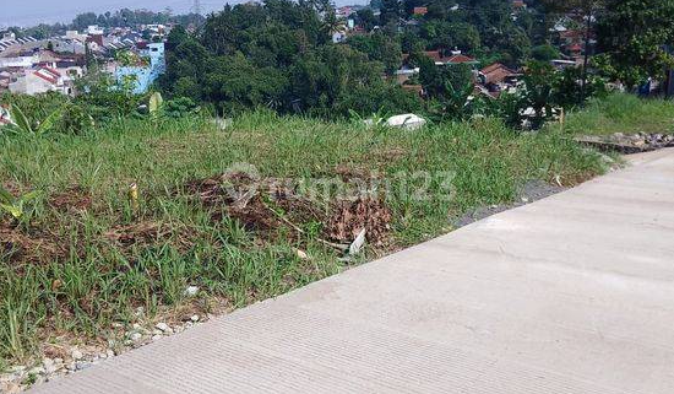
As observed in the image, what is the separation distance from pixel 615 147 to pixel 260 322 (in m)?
8.45

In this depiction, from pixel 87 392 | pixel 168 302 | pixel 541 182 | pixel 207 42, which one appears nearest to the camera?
pixel 87 392

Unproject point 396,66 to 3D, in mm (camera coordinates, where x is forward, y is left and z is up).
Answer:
(35059, -3157, 6900)

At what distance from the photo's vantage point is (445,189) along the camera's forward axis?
16.9ft

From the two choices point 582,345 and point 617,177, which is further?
point 617,177

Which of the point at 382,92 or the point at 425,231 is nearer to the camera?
the point at 425,231

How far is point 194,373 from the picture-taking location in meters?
2.50

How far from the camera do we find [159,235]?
358 cm

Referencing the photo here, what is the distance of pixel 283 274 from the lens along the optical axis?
11.6 feet

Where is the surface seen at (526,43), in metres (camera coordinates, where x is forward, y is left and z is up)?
(35.26, -10.13, 8.19)

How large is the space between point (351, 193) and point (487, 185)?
4.41 feet

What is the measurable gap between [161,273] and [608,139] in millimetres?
9252

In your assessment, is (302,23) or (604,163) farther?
(302,23)

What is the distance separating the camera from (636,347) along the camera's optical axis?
2.66 m

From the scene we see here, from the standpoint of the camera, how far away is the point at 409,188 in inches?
198

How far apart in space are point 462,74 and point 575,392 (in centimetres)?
1408

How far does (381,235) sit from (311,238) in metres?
0.49

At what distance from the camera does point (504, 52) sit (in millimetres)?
38041

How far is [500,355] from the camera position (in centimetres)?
261

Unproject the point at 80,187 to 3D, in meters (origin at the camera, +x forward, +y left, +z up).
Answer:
(4.25, 1.64, 0.06)

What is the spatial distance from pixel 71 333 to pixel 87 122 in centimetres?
474

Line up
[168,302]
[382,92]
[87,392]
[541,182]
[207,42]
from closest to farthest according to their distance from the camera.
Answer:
[87,392], [168,302], [541,182], [382,92], [207,42]

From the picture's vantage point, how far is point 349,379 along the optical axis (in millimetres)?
2432
